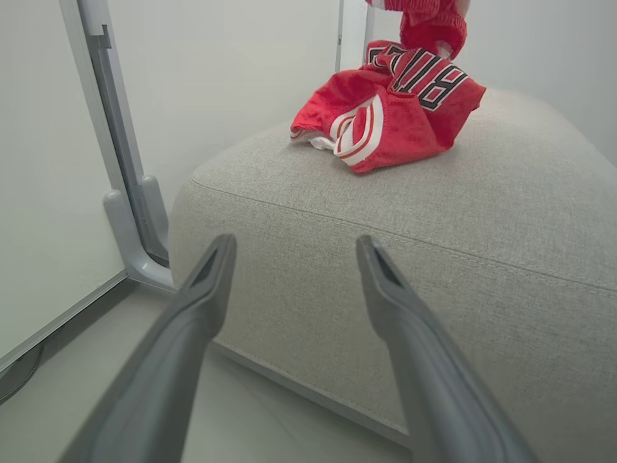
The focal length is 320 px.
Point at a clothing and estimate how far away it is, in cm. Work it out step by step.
Location: (385, 114)
Edges: (350, 167), (426, 50)
Size in the image = sqrt((426 - 350)^2 + (167 - 50)^2) = 140 px
True size: about 14.3 cm
Distance = focal length * true size / size in the image = 320 * 14.3 / 140 = 32.7 cm
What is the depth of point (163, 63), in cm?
60.0
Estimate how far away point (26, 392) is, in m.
0.486
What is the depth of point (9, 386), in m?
0.484
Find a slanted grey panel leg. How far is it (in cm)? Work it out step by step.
Location: (148, 272)
Edges: (104, 199), (158, 287)
Size in the image = sqrt((158 - 104)^2 + (287 - 199)^2) = 103 px
True size: about 19.8 cm
Distance = focal length * true size / size in the image = 320 * 19.8 / 103 = 61.5 cm
